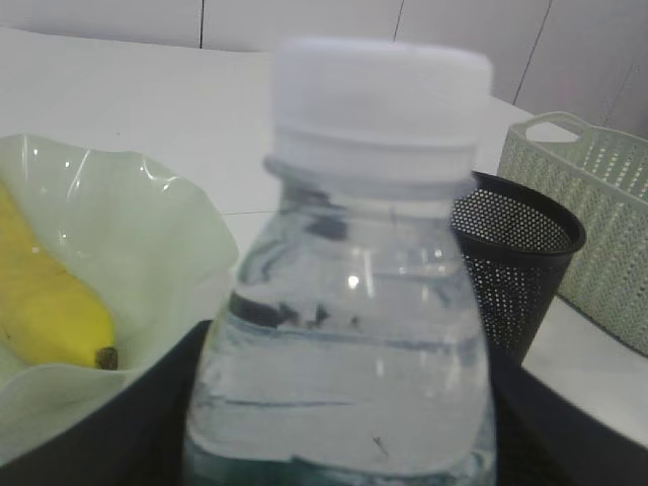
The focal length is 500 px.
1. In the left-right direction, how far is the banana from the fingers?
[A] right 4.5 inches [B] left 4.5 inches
B
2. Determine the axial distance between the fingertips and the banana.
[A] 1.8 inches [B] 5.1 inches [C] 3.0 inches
C
